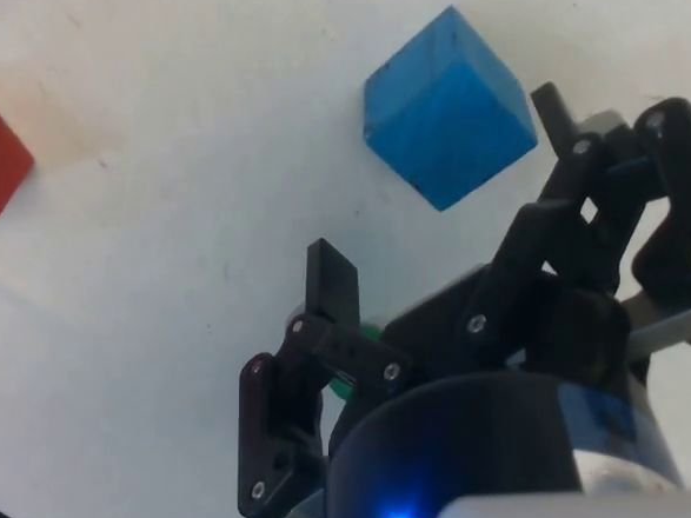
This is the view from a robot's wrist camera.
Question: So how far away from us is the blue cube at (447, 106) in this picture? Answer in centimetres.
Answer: 26.5

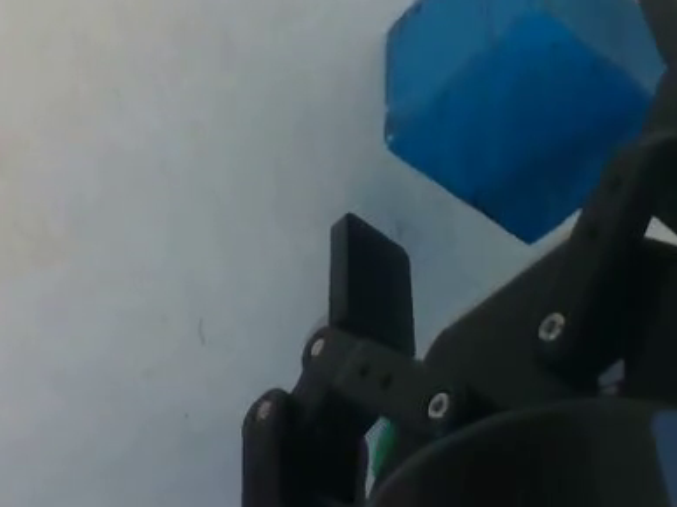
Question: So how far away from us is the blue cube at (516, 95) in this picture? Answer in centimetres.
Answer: 22.9

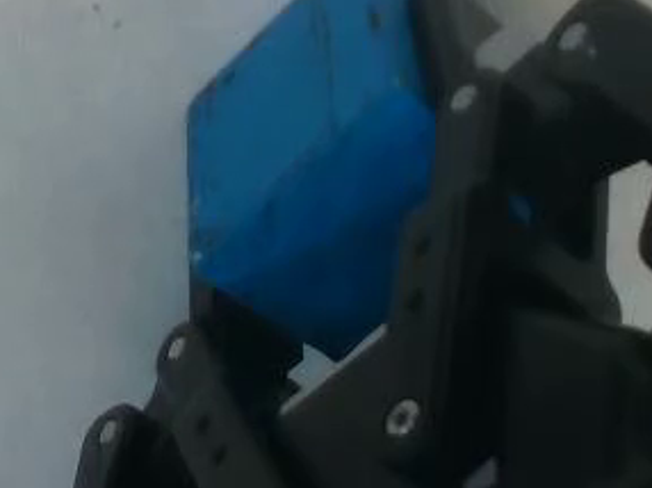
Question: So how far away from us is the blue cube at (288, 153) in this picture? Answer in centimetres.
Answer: 23.6

